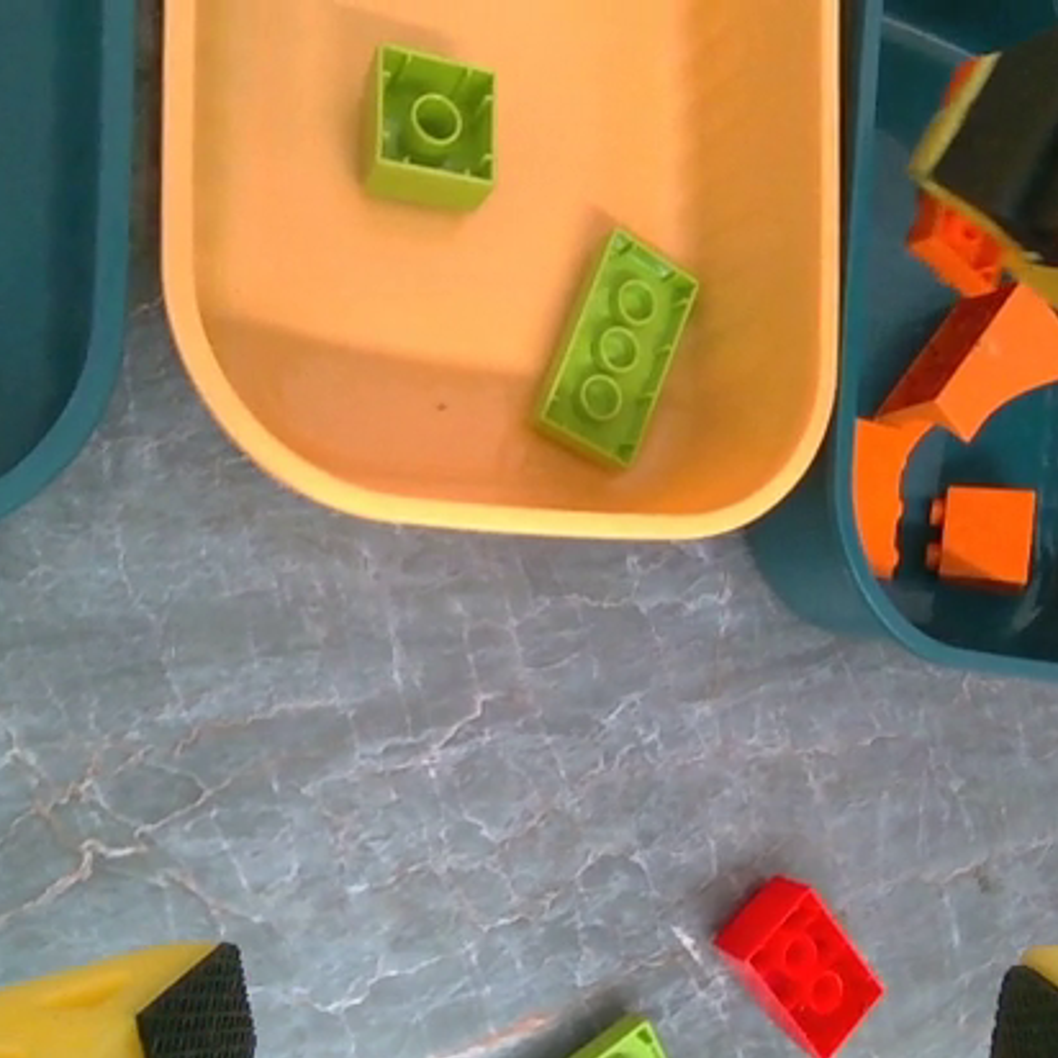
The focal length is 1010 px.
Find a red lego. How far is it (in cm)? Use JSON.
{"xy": [807, 974], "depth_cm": 31.3}
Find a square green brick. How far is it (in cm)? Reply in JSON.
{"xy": [430, 109], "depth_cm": 26.5}
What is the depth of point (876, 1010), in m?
0.350
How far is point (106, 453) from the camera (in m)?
0.250
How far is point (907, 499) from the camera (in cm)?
35.8
